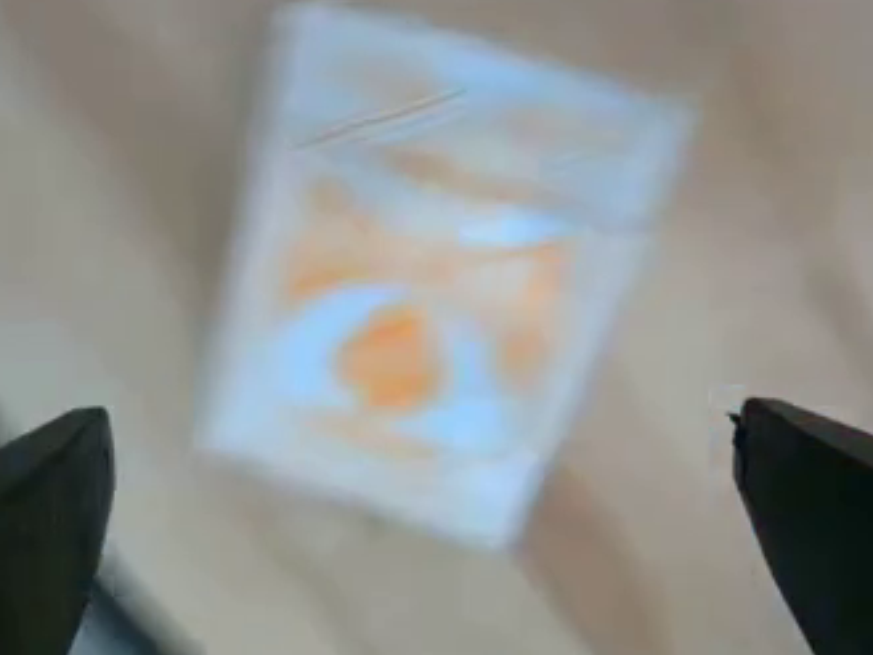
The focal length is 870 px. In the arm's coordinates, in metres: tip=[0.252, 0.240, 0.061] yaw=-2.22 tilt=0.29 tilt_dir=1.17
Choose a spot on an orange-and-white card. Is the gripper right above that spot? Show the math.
Orange-and-white card: at (436, 271)
Where the gripper would land: (502, 304)
Error right in the picture ≈ -0.012 m
Error up in the picture ≈ 0.005 m
Picture right, in the arm's axes = (cos(yaw), sin(yaw)) = (cos(-2.22), sin(-2.22)) = (-0.605, -0.797)
Picture up, in the arm's axes = (-sin(yaw), cos(yaw)) = (0.797, -0.605)
Move = error right × picture right + error up × picture up = -0.012 × (-0.605, -0.797) + 0.005 × (0.797, -0.605) = (0.011, 0.007) m
New position = tip + move = (0.252, 0.240) + (0.011, 0.007) = (0.263, 0.247) m
Distance to move = √(0.011² + 0.007²) = 0.013 m
Lined up (within 0.02 m)? 0.013 < 0.02, so yes
